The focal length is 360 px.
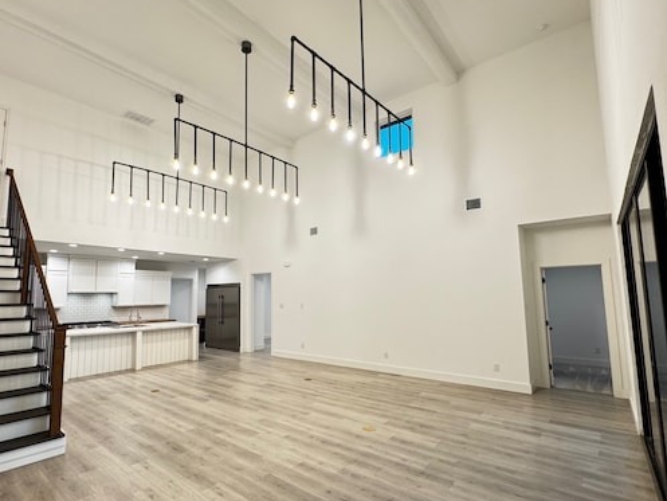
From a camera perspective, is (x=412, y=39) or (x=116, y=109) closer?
(x=412, y=39)

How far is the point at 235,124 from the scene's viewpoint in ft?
24.4

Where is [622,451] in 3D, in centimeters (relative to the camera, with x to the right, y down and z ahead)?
(256, 182, 342)

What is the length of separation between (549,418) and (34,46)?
28.1ft

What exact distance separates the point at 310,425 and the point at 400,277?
3334 millimetres

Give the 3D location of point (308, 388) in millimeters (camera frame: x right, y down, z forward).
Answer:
(-432, 2188, 5555)

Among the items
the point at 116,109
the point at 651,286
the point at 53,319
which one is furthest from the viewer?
the point at 116,109

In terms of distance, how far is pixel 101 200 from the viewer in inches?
267

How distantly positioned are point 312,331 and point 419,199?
3587 mm

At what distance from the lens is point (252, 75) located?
19.6 feet

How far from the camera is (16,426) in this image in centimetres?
304

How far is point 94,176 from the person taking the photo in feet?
22.1

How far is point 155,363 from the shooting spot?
720 centimetres

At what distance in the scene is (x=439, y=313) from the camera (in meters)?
6.12

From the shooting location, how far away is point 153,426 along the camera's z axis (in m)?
3.85

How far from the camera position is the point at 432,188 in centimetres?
639

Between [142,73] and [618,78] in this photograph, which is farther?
[142,73]

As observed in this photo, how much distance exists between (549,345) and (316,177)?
213 inches

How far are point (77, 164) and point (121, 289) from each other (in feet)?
11.0

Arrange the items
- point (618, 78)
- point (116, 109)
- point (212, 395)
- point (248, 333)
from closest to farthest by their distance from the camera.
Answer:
1. point (618, 78)
2. point (212, 395)
3. point (116, 109)
4. point (248, 333)

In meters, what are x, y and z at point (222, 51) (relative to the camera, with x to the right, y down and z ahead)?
(-1.70, -2.97, 5.30)

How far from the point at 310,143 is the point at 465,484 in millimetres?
7179

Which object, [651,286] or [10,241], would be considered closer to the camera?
[651,286]
